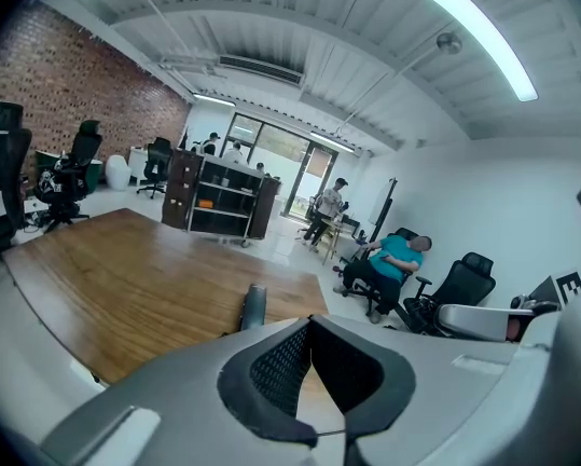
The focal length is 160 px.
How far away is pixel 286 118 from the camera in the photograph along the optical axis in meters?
3.50

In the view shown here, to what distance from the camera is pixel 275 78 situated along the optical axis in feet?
5.57

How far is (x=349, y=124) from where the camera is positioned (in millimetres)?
2497

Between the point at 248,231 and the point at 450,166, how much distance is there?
2.77 meters

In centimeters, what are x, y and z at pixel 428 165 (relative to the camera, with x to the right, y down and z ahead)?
(203.6, -100.4, 181.8)

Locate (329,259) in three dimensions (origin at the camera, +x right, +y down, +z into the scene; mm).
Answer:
(674, 467, 2765)

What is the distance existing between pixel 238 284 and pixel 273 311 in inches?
5.10

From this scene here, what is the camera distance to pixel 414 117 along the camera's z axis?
64.23 inches

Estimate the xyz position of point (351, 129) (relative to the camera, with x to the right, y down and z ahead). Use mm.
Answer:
(1269, -2187, 2922)

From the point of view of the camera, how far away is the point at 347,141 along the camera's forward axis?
12.045ft

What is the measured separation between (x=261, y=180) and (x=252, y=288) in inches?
64.26

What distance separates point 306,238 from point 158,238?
2.60m

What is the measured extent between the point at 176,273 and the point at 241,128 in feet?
14.98

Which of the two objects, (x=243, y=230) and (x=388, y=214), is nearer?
(x=243, y=230)

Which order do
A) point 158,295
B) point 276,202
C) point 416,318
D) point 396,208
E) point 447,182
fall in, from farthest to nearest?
point 276,202, point 396,208, point 447,182, point 416,318, point 158,295

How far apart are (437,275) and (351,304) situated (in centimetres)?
104.9

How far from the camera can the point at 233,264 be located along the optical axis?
1.765 ft

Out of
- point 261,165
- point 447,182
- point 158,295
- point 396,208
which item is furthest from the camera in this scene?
point 261,165

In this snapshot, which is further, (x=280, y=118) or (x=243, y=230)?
(x=280, y=118)

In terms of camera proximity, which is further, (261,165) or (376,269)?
(261,165)

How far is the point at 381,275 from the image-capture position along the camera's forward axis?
146.9 centimetres

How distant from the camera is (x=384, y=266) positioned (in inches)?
58.07

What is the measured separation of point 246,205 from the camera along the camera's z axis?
2135mm
